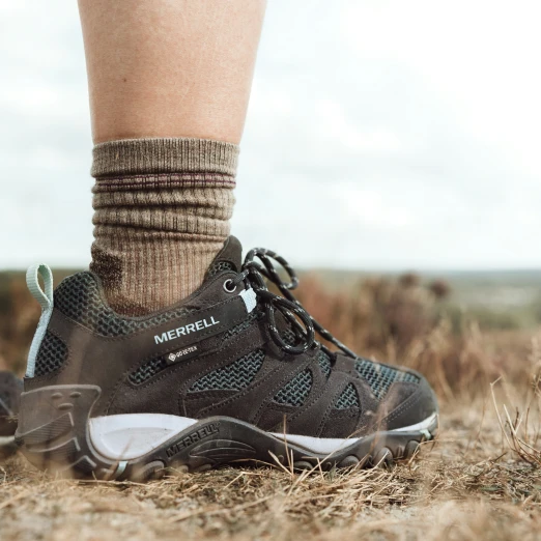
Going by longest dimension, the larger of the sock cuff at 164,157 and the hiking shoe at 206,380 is the hiking shoe.
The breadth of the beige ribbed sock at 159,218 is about 0.092 m.
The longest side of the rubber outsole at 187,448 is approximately 0.262 m.
